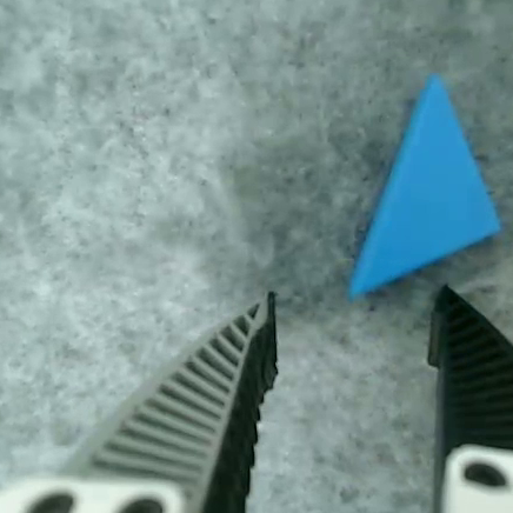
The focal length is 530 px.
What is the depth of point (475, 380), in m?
0.10
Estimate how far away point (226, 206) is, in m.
0.12
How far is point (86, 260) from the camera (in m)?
0.12
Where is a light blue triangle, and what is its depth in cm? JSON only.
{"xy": [430, 193], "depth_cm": 10.8}
